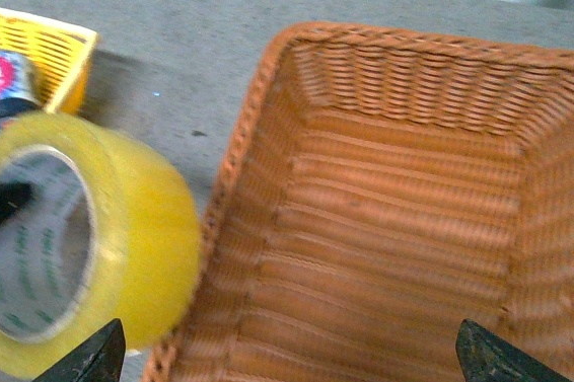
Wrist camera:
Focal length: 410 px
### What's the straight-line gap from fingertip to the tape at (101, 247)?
~0.090 m

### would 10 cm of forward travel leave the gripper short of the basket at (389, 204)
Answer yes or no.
yes

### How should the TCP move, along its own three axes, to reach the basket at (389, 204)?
0.098 m to the right / 0.061 m down / 0.206 m forward

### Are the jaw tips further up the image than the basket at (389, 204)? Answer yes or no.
no

